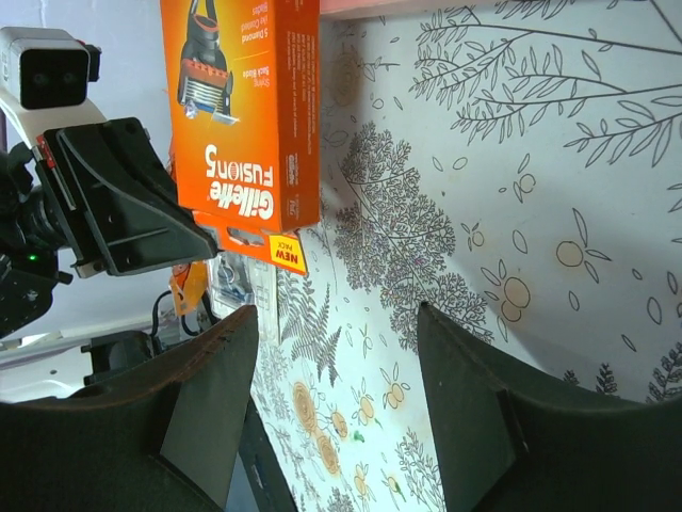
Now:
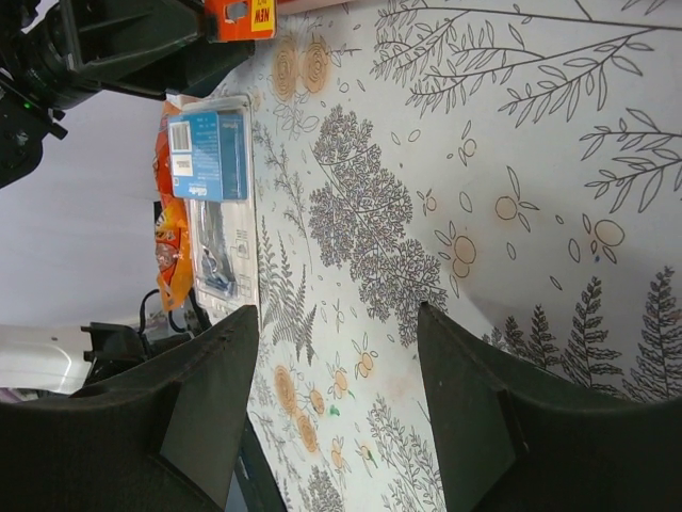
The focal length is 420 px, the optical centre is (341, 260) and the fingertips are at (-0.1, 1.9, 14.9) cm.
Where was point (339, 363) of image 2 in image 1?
[365, 389]
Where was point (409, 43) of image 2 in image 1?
[457, 62]
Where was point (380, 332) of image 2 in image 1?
[414, 365]
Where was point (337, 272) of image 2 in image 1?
[365, 296]
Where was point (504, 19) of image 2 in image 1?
[576, 45]
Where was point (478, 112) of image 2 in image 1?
[540, 145]
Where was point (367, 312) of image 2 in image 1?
[398, 342]
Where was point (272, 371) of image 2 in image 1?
[290, 387]
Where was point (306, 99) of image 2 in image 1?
[334, 112]
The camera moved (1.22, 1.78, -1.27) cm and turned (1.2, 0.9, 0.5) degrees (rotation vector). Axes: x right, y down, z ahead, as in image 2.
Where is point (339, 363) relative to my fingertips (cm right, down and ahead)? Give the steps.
Match in image 1: (365, 389)
Lens distortion: small
With the camera's turn undone = (365, 389) rotated by (-1.2, -0.9, -0.5) degrees = (360, 398)
Parallax in y = 398 - 363 = 35 px
Pixels from centre = 398 - 260 = 138 px
Depth = (focal length * move down - pixels from centre * move ahead) / parallax = (420 * 1.78 - 138 * (-1.27)) / 35 = (747.6 - (-175.26)) / 35 = 922.86 / 35 = 26.4 cm
Right of the camera = (x - centre x) * depth / focal length = (339 - 341) * 26.4 / 420 = -0.1 cm
Down from the camera = (y - centre y) * depth / focal length = (363 - 260) * 26.4 / 420 = 6.5 cm
From the fingertips = (right, down, depth) - fingertips = (-0.1, 6.5, 26.4) - (-0.1, 1.9, 14.9) = (0.0, 4.6, 11.5) cm
If I closed now, would that point be between the fingertips? no
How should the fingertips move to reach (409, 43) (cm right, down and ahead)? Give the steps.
Match in image 1: (457, 62)
Lens distortion: small
With the camera's turn undone = (457, 62) rotated by (-1.2, -0.9, -0.5) degrees = (447, 72)
Parallax in x = 447 - 409 = 38 px
Pixels from centre = 447 - 341 = 106 px
Depth = (focal length * move right - pixels from centre * move ahead) / parallax = (420 * 1.22 - 106 * (-1.27)) / 38 = (512.4 - (-134.62)) / 38 = 647.02 / 38 = 17.0 cm
Right of the camera = (x - centre x) * depth / focal length = (409 - 341) * 17.0 / 420 = 2.8 cm
Down from the camera = (y - centre y) * depth / focal length = (43 - 260) * 17.0 / 420 = -8.8 cm
From the fingertips = (right, down, depth) - fingertips = (2.8, -8.8, 17.0) - (-0.1, 1.9, 14.9) = (2.9, -10.7, 2.1) cm
If I closed now, would that point be between the fingertips? no
